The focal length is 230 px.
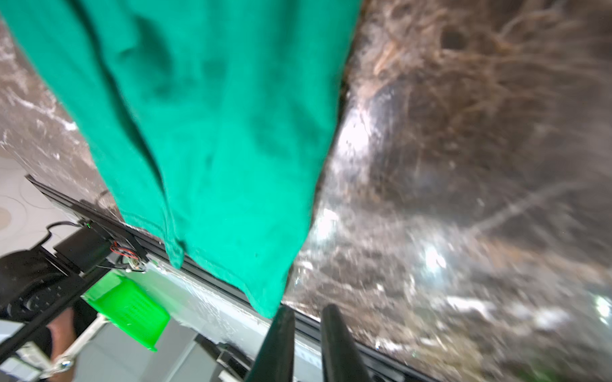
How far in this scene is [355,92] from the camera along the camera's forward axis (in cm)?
8.0

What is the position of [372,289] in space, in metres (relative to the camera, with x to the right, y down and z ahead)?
(0.043, 0.059, 0.147)

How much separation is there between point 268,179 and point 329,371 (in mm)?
80

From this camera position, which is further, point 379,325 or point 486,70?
point 379,325

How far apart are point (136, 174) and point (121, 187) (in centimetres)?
5.4

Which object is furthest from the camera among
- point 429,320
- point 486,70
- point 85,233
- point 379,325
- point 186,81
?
point 85,233

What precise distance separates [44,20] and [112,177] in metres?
0.131

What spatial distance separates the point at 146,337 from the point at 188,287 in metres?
0.526

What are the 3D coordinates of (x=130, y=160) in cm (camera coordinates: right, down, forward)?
(-13.5, -2.2, 17.4)

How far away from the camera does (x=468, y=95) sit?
66 mm

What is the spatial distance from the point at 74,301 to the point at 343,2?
1.829ft

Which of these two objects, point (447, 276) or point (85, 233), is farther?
point (85, 233)

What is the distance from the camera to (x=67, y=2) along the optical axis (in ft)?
0.335

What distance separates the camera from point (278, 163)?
0.108m

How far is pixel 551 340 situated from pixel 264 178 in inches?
6.07

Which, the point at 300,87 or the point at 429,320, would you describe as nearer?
the point at 300,87

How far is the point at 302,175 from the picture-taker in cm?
10.8

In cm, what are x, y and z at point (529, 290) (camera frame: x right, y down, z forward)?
(9.4, 3.9, 9.5)

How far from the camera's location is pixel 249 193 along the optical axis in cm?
13.2

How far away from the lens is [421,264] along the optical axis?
4.48 inches

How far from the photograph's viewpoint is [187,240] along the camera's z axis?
0.225 meters

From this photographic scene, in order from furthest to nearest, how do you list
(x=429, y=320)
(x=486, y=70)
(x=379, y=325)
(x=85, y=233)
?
1. (x=85, y=233)
2. (x=379, y=325)
3. (x=429, y=320)
4. (x=486, y=70)

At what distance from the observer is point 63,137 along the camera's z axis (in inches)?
9.64
